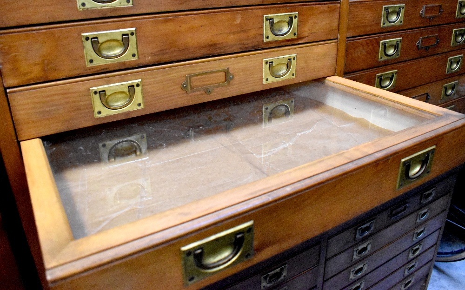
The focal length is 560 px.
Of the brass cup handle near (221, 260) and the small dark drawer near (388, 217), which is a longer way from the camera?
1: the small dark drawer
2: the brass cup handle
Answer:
1
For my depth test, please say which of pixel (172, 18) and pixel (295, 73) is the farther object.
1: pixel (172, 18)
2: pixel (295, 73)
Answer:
2
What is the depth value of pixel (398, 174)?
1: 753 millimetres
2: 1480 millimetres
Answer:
1
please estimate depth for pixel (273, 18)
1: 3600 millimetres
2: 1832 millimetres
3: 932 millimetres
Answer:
3
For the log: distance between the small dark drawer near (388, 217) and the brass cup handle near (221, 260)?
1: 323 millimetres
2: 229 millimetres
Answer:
1
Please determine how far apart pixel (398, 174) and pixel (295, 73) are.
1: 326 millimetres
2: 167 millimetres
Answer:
1
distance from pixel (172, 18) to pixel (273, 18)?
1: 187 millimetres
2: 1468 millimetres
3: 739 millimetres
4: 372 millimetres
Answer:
1
